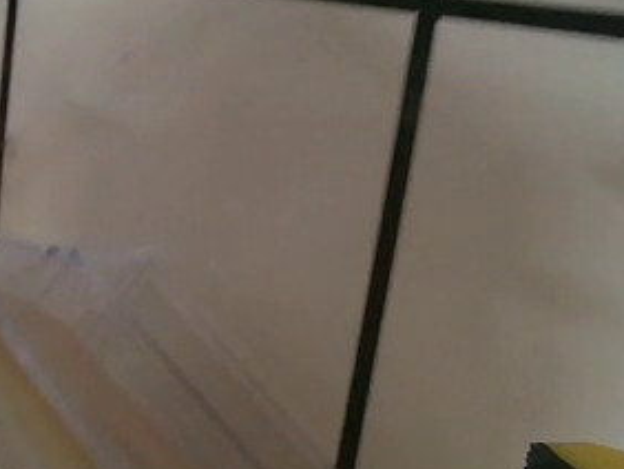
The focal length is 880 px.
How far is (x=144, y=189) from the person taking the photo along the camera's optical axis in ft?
0.59

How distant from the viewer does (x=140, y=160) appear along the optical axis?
0.18 meters

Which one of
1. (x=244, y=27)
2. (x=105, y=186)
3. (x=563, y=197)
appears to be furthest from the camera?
(x=105, y=186)

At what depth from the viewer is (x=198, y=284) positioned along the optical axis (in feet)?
0.58

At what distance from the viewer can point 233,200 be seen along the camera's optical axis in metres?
0.17

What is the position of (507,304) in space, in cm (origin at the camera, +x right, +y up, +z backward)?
(3.0, -1.1, -14.6)

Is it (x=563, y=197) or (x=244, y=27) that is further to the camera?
(x=244, y=27)

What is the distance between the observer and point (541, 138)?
0.459 ft

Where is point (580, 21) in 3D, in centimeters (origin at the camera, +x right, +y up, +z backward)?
(3.9, 3.2, -13.4)

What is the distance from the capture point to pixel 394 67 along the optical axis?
0.489 ft

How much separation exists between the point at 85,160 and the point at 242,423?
6.7 cm

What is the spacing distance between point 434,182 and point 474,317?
2.3 centimetres

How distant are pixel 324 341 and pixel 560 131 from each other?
56 millimetres

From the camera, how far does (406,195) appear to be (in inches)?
5.97

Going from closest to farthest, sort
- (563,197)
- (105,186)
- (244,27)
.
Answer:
1. (563,197)
2. (244,27)
3. (105,186)

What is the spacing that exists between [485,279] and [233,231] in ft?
0.16

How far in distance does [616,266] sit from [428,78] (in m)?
0.04

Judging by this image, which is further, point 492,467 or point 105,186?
point 105,186

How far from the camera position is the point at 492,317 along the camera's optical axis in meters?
0.15

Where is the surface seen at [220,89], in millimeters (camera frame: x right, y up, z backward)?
(-18, 28, -167)

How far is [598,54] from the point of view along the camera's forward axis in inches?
5.27

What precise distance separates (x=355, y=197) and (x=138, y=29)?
0.191ft
